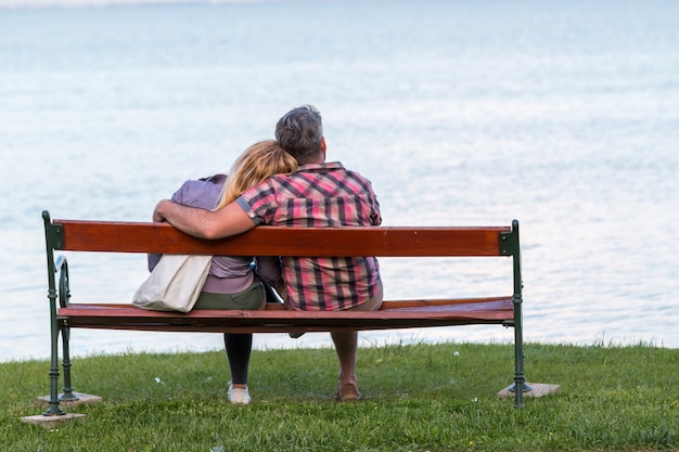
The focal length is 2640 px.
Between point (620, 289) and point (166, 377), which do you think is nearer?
point (166, 377)

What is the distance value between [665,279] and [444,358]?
8.69 meters

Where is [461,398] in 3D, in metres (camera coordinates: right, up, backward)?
(0.61, -0.87, -13.29)

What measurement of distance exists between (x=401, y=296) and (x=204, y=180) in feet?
35.5

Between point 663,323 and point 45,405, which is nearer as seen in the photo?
point 45,405

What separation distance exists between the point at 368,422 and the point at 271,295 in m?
2.02

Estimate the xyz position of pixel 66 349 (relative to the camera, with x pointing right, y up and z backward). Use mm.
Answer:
(-1357, -615, -13156)

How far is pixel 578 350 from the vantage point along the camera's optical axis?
17047 mm

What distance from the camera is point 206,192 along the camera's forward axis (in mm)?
12672

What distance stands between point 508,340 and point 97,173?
2468cm

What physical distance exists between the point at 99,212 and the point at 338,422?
24306 mm

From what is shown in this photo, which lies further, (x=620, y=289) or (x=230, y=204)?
(x=620, y=289)

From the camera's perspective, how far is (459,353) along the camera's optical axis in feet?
55.7

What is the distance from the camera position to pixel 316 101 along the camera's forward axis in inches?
2697

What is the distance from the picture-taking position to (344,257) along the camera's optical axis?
12.3 m

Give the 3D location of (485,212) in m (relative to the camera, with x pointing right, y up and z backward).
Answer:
(1.79, 0.16, -32.41)

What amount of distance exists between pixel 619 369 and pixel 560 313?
22.3 feet

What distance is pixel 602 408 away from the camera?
11812 mm

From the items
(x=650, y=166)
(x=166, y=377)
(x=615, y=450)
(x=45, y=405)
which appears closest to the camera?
(x=615, y=450)

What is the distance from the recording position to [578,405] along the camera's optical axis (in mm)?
11852

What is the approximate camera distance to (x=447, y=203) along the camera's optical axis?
3425 centimetres

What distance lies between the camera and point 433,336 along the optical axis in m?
20.9

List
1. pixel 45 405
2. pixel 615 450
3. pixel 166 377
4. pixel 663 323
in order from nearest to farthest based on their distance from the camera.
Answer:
1. pixel 615 450
2. pixel 45 405
3. pixel 166 377
4. pixel 663 323
